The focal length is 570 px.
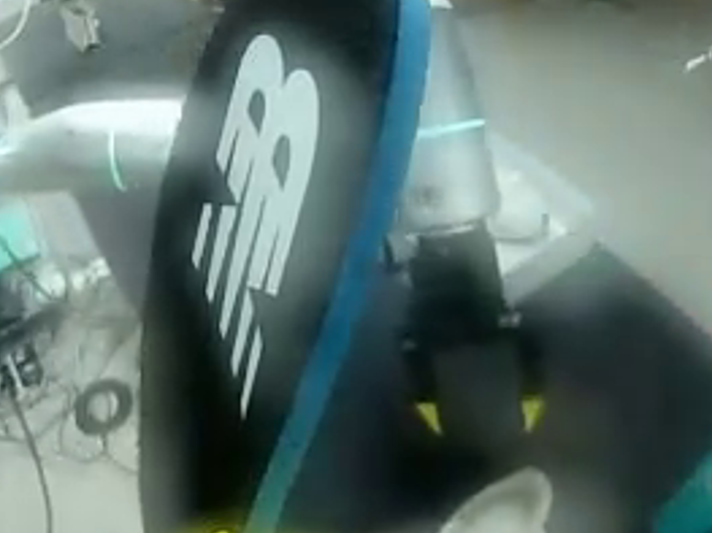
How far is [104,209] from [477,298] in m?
0.881

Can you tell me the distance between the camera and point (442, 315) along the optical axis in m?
0.491

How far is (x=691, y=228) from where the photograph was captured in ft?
6.588

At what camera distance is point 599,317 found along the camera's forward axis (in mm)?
819

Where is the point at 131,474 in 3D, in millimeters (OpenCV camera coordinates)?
(-640, 602, 1481)

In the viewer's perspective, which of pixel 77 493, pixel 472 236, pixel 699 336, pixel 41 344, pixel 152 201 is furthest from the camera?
pixel 41 344

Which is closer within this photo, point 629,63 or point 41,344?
point 41,344

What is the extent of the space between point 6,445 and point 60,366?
13.30 inches

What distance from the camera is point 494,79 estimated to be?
2.713 m

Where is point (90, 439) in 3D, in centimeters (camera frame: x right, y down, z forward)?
(-80.9, 53.0, 156.4)

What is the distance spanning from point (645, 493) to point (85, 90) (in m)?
1.636

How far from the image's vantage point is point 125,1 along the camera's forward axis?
195.5 cm

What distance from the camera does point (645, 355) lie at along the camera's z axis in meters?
0.769

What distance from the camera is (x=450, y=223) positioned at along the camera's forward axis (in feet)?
1.472

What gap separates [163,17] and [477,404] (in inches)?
68.94

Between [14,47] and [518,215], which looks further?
[14,47]

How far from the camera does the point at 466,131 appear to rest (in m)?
0.434

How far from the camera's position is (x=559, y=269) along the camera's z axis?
869 mm

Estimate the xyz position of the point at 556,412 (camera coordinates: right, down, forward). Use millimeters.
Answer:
(277, 188, 725)

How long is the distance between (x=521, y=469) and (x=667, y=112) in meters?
2.498

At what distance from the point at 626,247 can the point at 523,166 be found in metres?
1.290

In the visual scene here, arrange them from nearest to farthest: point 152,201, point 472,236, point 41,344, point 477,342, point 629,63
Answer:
1. point 472,236
2. point 477,342
3. point 152,201
4. point 41,344
5. point 629,63

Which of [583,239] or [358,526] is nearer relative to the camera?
[358,526]
